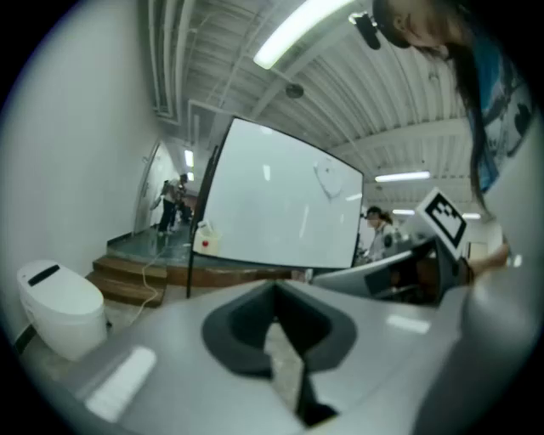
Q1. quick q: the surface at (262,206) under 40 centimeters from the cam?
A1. No

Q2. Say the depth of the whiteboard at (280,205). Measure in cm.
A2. 77.6 centimeters

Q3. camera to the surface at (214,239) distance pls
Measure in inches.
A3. 22.6 inches

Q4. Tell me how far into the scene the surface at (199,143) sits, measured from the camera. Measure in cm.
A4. 253.2 centimeters

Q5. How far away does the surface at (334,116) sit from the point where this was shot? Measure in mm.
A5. 1581 millimeters

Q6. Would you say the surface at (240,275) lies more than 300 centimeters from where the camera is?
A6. No

